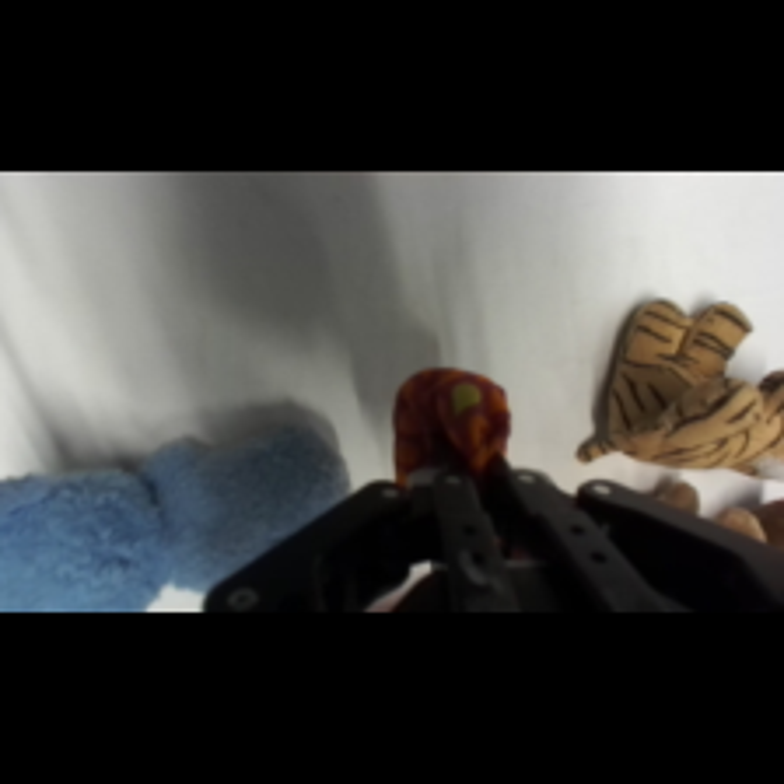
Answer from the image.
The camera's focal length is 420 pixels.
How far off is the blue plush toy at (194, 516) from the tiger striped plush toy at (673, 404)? About 231 millimetres.
